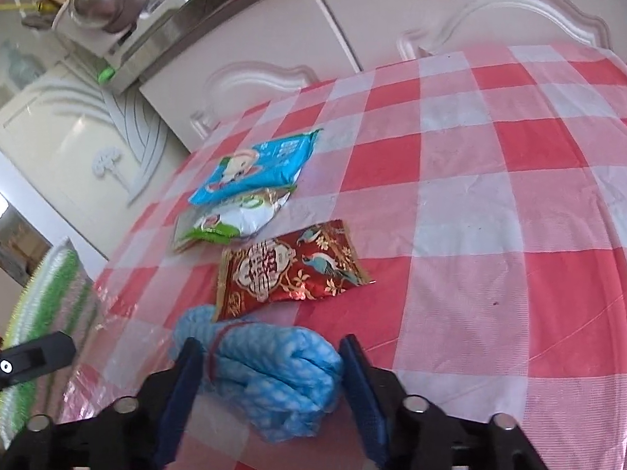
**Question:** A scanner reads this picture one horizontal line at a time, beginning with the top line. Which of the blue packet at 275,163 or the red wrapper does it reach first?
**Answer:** The blue packet

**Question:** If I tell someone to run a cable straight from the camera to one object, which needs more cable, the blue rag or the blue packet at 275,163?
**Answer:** The blue packet

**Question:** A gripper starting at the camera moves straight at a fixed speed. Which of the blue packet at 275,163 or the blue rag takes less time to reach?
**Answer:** The blue rag

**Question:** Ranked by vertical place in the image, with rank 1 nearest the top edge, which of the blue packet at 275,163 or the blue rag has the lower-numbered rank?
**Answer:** The blue packet

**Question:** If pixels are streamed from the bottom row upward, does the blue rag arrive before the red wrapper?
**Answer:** Yes

